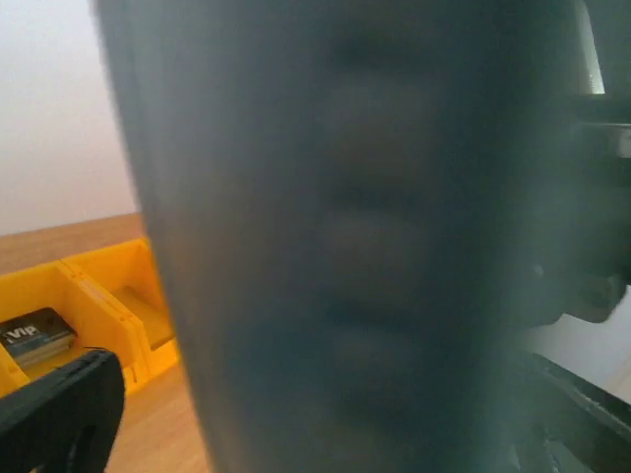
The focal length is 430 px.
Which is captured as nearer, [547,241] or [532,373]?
[532,373]

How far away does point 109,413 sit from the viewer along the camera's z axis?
0.303ft

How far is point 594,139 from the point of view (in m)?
0.129

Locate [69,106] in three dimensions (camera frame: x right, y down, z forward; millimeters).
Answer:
(-352, -187, 596)

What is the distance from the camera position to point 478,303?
0.331 ft

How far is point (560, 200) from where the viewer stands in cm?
13.8

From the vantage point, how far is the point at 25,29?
501 mm

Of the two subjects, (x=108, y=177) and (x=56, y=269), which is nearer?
(x=56, y=269)

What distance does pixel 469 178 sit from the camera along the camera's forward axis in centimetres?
10.2

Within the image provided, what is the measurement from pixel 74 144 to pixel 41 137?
0.168 feet

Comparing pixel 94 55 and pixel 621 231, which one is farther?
pixel 94 55

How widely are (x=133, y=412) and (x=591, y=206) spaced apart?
48.0cm

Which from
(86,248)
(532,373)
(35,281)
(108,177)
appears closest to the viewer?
(532,373)

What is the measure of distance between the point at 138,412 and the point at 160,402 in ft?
0.087

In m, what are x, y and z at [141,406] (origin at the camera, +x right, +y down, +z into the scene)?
(-0.193, 0.189, 0.474)

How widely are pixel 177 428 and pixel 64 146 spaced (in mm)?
441

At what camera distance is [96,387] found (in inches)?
3.42

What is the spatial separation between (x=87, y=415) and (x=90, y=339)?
1.534ft

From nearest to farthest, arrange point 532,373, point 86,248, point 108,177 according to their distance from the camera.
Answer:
point 532,373 → point 86,248 → point 108,177

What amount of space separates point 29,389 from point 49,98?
62.5 cm

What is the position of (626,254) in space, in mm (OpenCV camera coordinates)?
(97, 6, 133)

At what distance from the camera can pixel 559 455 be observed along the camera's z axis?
0.081 m

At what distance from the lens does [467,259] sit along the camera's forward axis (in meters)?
0.101
